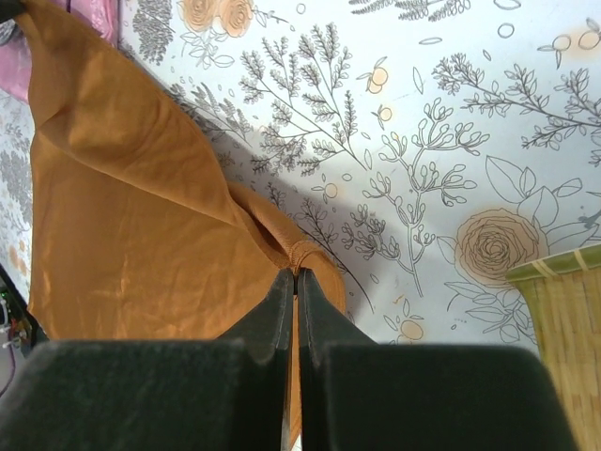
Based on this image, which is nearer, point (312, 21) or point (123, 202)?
point (312, 21)

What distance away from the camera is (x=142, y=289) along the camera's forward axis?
37.4cm

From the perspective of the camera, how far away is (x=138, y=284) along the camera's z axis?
37.8 centimetres

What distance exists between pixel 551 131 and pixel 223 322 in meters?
0.26

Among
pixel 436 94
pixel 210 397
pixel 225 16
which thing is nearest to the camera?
pixel 210 397

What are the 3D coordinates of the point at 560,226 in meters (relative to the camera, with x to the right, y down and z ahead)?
(0.114, -0.001, 0.160)

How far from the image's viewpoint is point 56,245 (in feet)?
1.59

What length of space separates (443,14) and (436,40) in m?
0.01

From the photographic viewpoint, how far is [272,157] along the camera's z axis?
9.83 inches

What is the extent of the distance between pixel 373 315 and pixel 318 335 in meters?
0.15

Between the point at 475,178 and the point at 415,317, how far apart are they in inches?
3.22

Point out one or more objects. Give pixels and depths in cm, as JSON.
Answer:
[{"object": "floral sheet", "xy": [423, 141], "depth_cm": 18.9}]

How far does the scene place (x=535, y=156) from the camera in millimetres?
161

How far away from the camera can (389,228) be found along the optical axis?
0.682ft

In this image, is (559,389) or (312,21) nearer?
(559,389)

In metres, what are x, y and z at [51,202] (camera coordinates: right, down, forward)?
(-0.323, -0.035, 0.473)

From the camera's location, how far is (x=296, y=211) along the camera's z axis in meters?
0.24

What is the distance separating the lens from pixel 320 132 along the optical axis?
22.5cm
